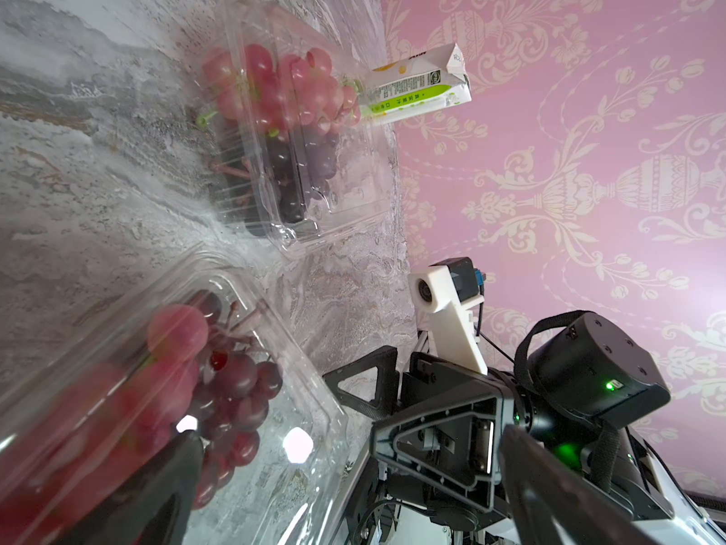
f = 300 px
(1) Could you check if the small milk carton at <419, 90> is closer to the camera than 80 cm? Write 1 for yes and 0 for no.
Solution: 1
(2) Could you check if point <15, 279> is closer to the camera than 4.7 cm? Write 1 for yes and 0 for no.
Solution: 0
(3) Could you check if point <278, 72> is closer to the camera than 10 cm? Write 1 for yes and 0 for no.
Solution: 0
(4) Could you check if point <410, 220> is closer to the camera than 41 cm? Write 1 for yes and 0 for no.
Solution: 0
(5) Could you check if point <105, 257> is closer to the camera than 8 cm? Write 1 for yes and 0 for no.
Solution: 0
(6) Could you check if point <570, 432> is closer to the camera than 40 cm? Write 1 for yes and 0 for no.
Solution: 1
